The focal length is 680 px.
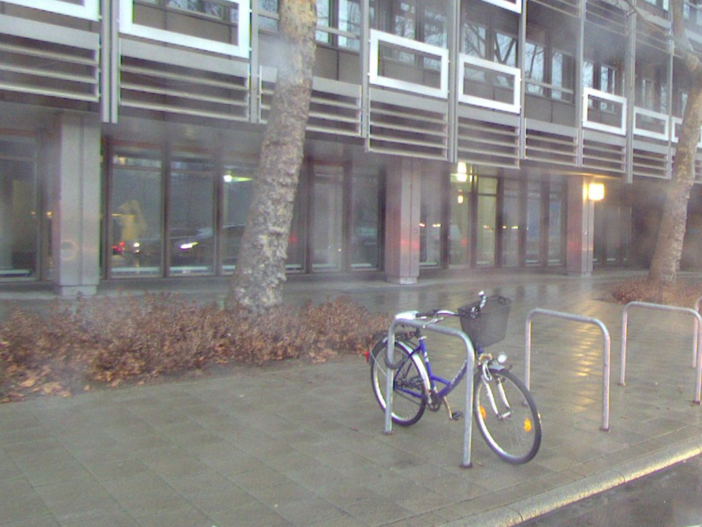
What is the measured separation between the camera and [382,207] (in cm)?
2002

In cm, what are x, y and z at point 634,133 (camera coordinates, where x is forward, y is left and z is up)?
(2181, -952, 422)

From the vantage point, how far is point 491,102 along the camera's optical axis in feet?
54.0

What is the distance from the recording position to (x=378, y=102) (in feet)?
51.7

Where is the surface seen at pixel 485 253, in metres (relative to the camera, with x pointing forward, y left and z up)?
(23.41, -4.69, 0.32)

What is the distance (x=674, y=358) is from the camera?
26.1ft

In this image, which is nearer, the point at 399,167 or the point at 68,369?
the point at 68,369

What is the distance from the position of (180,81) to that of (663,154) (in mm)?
17129

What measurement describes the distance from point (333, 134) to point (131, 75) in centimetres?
422

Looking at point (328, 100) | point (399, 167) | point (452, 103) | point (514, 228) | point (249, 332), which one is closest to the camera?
point (249, 332)

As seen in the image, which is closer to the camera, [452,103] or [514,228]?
[452,103]

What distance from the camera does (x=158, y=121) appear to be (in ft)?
44.8

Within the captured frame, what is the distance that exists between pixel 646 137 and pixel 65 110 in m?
17.8

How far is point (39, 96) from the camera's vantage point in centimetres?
1200

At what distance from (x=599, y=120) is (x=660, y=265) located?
239 inches

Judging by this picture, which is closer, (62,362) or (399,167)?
(62,362)

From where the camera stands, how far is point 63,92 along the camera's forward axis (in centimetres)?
1113

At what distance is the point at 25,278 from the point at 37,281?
303 mm

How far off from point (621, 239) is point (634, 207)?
5.38 feet

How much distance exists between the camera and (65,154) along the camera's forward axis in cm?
1264

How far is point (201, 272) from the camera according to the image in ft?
55.9

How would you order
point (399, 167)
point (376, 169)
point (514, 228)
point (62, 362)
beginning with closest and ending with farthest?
point (62, 362)
point (399, 167)
point (376, 169)
point (514, 228)

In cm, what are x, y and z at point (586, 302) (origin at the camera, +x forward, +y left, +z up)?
(1349, -481, -78)
